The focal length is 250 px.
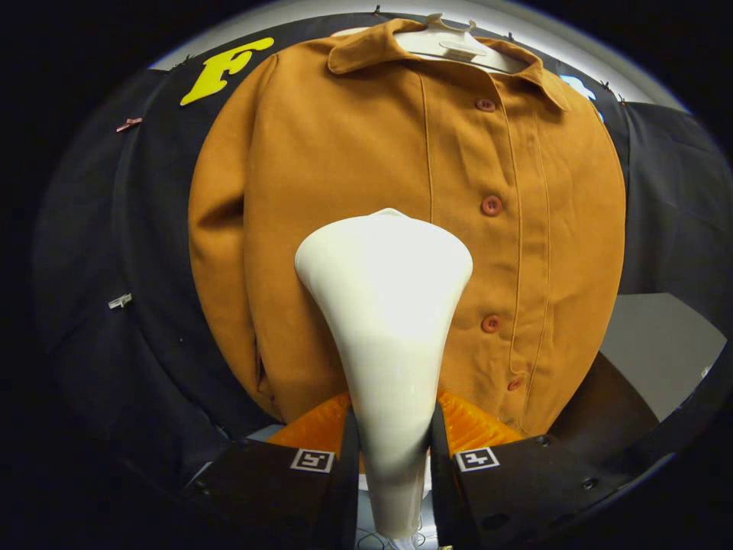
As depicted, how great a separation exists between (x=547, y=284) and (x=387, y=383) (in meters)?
0.15

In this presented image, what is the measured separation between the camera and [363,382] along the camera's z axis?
0.11m

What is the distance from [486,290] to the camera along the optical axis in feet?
0.54

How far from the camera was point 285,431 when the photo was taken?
8.6 cm

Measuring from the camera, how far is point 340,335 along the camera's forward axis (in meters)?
0.12

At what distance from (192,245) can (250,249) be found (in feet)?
0.18

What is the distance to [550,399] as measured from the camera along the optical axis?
0.606 feet

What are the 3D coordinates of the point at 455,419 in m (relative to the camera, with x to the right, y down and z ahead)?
(0.040, 0.079, 0.094)

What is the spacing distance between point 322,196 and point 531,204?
0.15 m

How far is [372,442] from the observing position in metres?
0.10

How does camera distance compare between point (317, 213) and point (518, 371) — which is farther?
point (518, 371)

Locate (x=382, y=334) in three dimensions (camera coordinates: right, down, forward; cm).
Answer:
(0.7, 3.1, 11.3)

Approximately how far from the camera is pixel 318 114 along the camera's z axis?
13.9cm

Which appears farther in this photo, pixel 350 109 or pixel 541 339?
pixel 541 339

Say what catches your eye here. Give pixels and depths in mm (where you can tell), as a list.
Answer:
- white plastic hanger (453,45)
- mustard-brown buttoned jacket (402,153): 147 mm

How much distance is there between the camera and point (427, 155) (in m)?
0.15

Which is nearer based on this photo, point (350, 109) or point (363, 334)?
point (363, 334)

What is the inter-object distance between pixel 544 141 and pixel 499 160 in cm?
6.1
